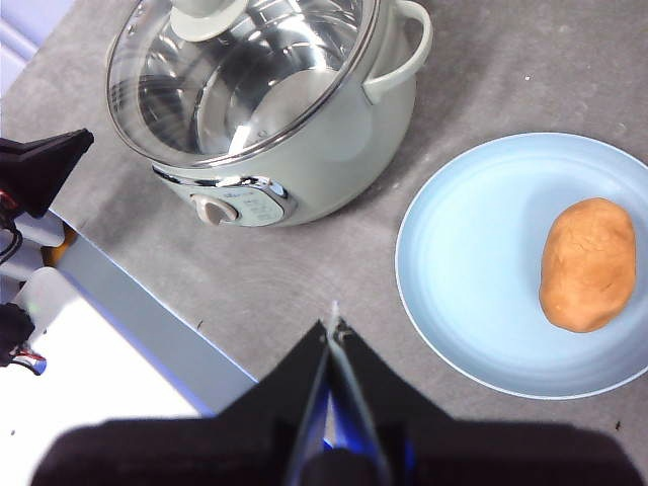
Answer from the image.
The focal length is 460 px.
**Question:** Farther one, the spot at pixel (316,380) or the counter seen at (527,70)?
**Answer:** The counter seen at (527,70).

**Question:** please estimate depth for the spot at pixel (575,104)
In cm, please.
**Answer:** 38.3 centimeters.

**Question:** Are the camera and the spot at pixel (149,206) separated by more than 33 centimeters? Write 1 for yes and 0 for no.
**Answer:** 1

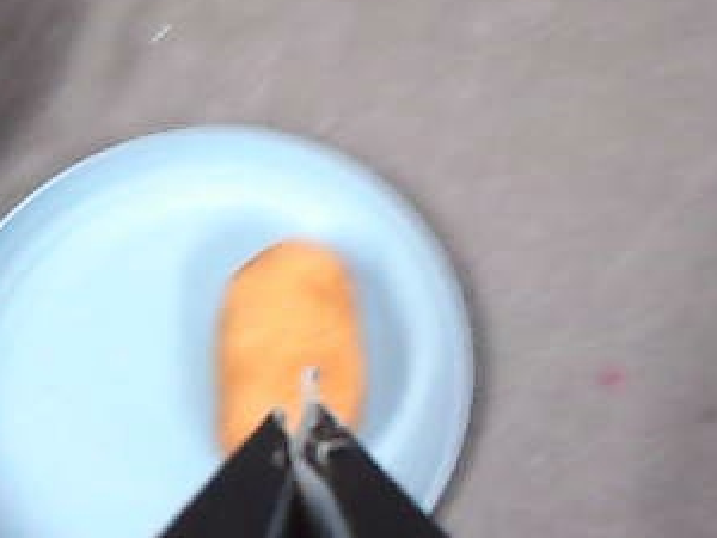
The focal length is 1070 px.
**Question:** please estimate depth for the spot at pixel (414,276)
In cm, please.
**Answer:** 41.9 centimeters.

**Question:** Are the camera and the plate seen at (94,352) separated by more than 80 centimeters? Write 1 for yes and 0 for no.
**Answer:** 0

